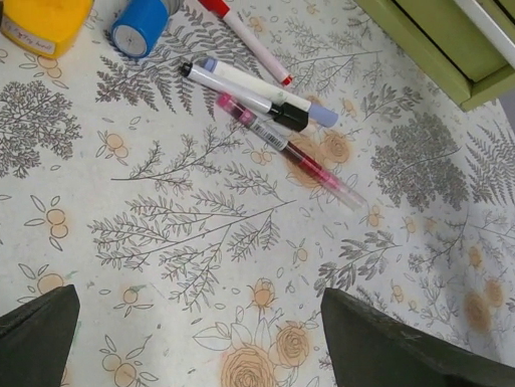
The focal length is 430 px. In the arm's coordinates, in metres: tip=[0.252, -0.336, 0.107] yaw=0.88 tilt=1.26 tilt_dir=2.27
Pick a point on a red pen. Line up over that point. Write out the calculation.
Red pen: pixel (333, 184)
Where the gripper would land: (110, 332)
Gap right in the picture ≈ 0.167 m
Gap up in the picture ≈ 0.126 m
Picture right, in the arm's axes = (cos(yaw), sin(yaw)) = (cos(0.88), sin(0.88)) = (0.637, 0.771)
Picture up, in the arm's axes = (-sin(yaw), cos(yaw)) = (-0.771, 0.637)
Move = gap right * picture right + gap up * picture up = 0.167 * (0.637, 0.771) + 0.126 * (-0.771, 0.637) = (0.009, 0.209) m
Goal = tip + move = (0.252, -0.336) + (0.009, 0.209) = (0.261, -0.127) m
Distance to move = sqrt(0.009^2 + 0.209^2) = 0.209 m
Already lined up (within 0.02 m)? 0.209 >= 0.02, so no
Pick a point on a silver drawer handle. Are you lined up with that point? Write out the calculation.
Silver drawer handle: pixel (481, 18)
Where the gripper would land: (110, 332)
Gap right in the picture ≈ 0.310 m
Gap up in the picture ≈ 0.307 m
Picture right, in the arm's axes = (cos(yaw), sin(yaw)) = (cos(0.88), sin(0.88)) = (0.637, 0.771)
Picture up, in the arm's axes = (-sin(yaw), cos(yaw)) = (-0.771, 0.637)
Move = gap right * picture right + gap up * picture up = 0.310 * (0.637, 0.771) + 0.307 * (-0.771, 0.637) = (-0.039, 0.435) m
Goal = tip + move = (0.252, -0.336) + (-0.039, 0.435) = (0.213, 0.099) m
Distance to move = sqrt((-0.039)^2 + 0.435^2) = 0.437 m
Lined up (within 0.02 m)? 0.437 >= 0.02, so no
